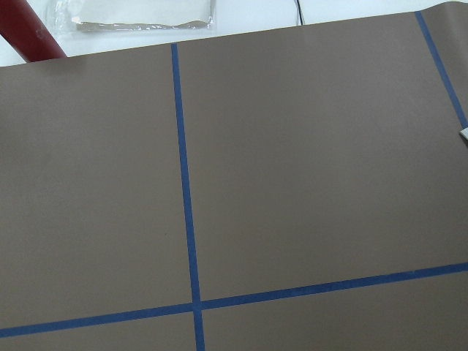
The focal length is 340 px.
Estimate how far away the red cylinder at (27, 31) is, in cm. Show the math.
Physical span ≈ 6.1 cm
Edge pixels: (10, 44), (42, 21)
Span in pixels = √((42 - 10)² + (44 - 21)²) = 39 px
Depth = focal length · physical span / span in pixels = 340 · 6.1 / 39 = 53.2 cm
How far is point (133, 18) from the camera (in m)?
0.69
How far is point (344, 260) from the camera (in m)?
0.43
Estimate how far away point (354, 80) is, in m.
0.52
